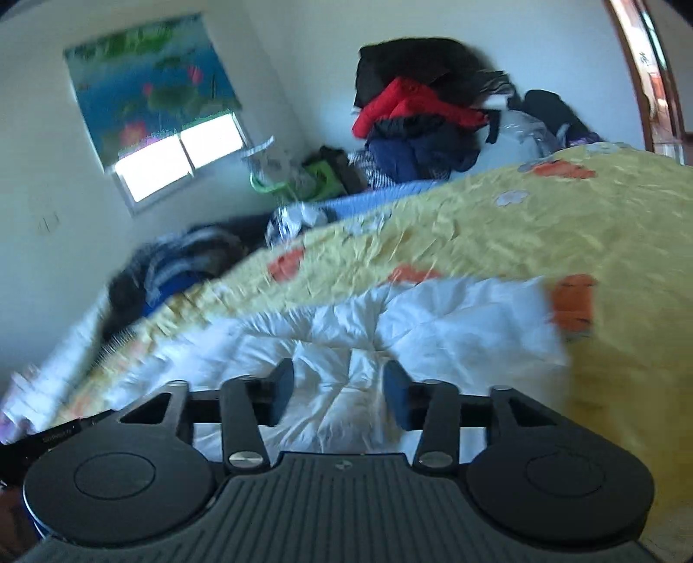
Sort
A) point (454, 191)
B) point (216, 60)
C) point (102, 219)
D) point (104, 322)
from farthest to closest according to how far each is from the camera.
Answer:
1. point (216, 60)
2. point (102, 219)
3. point (104, 322)
4. point (454, 191)

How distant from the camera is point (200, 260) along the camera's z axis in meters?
0.75

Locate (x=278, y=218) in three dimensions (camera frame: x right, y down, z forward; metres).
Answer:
(-0.189, -0.209, 0.911)

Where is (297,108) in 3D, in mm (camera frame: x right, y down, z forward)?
(-411, -1628, 2532)

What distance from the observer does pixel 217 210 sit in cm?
221.1

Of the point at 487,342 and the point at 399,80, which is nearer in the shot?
the point at 487,342

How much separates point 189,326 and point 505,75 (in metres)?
2.00

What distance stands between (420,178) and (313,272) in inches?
41.70

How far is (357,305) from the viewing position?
312 mm

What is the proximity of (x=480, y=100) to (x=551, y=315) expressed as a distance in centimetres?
159.0

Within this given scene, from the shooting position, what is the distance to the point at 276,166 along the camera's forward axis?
2.12m

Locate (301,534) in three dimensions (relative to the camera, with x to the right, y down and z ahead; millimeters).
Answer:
(-6, 37, 39)

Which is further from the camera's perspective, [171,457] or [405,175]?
[405,175]

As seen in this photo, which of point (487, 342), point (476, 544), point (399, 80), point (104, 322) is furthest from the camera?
point (399, 80)

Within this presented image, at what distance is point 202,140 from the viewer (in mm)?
2094

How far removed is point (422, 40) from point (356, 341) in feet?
5.87

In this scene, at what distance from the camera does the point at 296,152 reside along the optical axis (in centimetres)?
263.8

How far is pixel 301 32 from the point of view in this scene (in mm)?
1972

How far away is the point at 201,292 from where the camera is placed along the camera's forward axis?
0.71 m

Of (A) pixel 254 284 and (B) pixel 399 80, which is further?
(B) pixel 399 80

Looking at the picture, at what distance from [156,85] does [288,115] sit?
1.23 metres

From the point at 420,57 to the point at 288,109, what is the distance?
63.13 inches

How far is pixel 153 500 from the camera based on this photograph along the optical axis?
0.129ft
